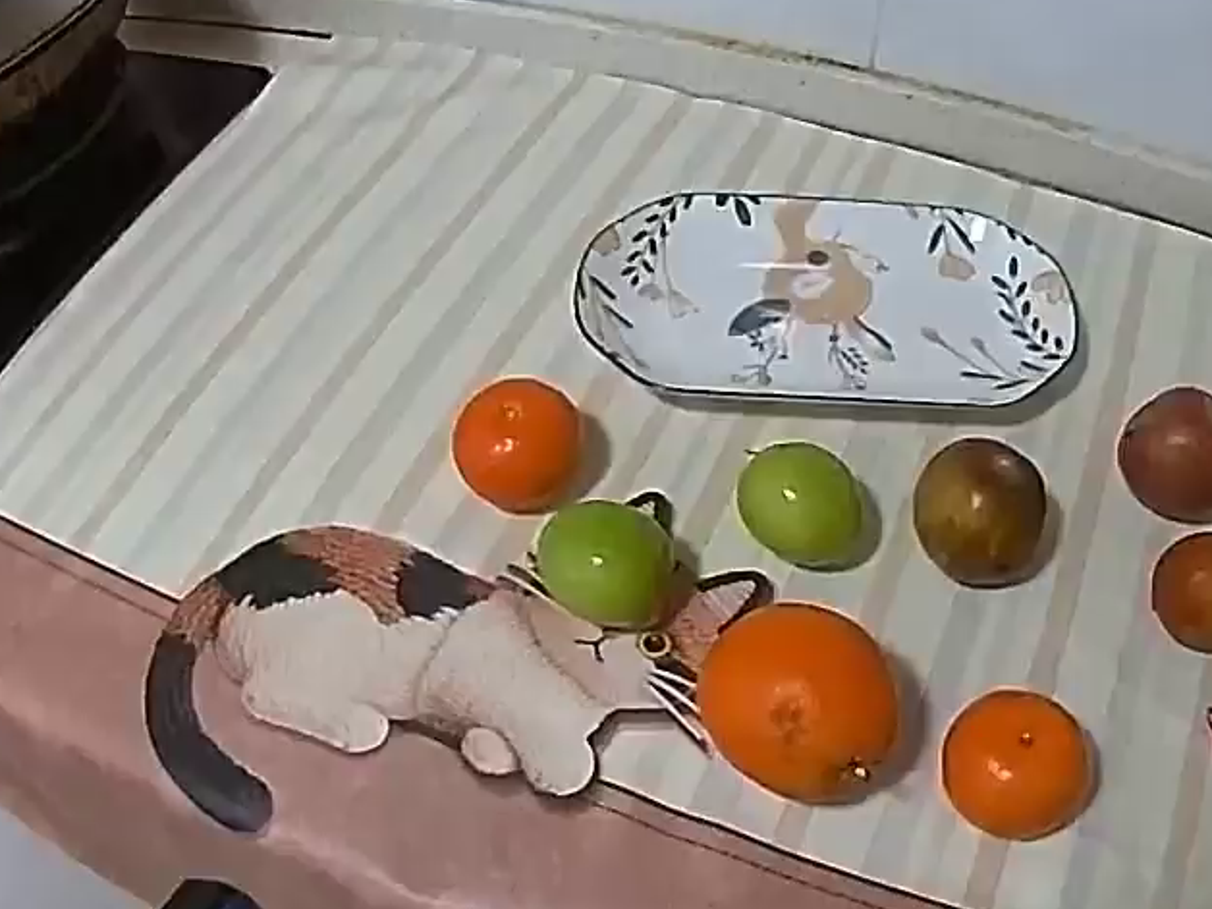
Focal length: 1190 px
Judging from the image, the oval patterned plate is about 27.5 centimeters long.
